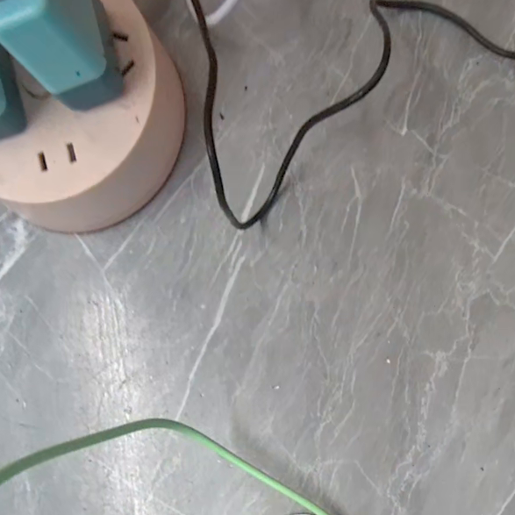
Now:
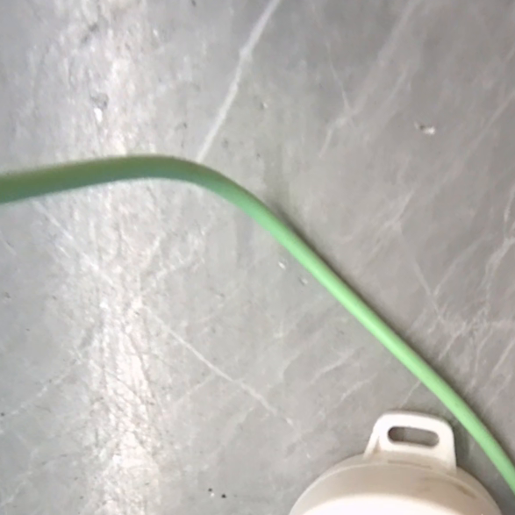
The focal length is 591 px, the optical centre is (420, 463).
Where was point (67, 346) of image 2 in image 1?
out of view
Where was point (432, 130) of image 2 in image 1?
[277, 387]
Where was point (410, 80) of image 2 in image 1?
[264, 370]
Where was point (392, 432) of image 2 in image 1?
out of view
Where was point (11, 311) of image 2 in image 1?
out of view
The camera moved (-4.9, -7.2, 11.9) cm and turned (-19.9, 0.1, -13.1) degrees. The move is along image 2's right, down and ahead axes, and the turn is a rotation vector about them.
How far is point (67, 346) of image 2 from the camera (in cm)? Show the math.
In image 1: out of view, so can't triangulate
Depth by eye ≈ 13.9 cm
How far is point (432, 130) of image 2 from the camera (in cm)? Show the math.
In image 1: (277, 387)
Lens distortion: small, but non-square pixels can throw off triangulation
Depth by eye ≈ 12.2 cm
